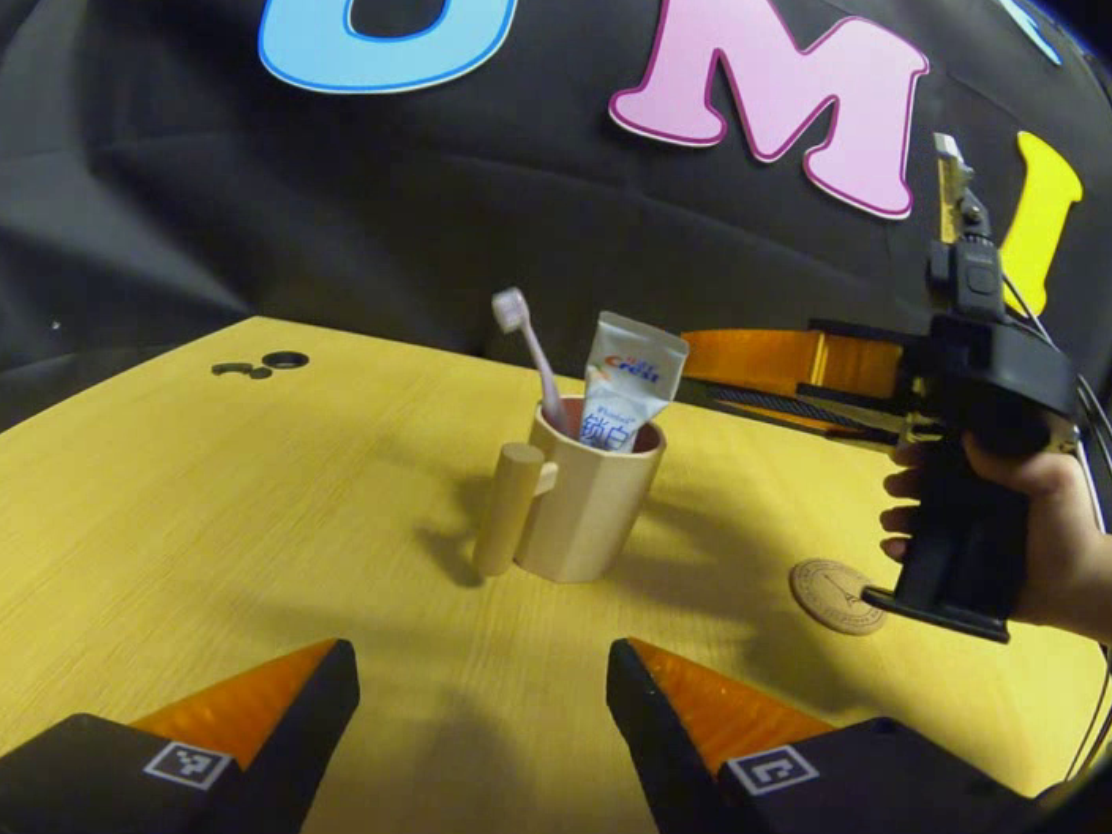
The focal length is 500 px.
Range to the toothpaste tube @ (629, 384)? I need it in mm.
Depth: 242 millimeters.
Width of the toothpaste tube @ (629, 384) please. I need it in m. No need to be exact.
Best guess: 0.05 meters.
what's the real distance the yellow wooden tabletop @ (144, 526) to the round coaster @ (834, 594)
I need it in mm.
I get 467 millimeters.
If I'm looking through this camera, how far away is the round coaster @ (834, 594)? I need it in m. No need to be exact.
Roughly 0.28 meters from the viewpoint.
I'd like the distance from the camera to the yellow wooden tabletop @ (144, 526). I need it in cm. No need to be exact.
The yellow wooden tabletop @ (144, 526) sits about 25 centimeters away.
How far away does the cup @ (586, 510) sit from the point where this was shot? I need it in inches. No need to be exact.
Depth: 10 inches.
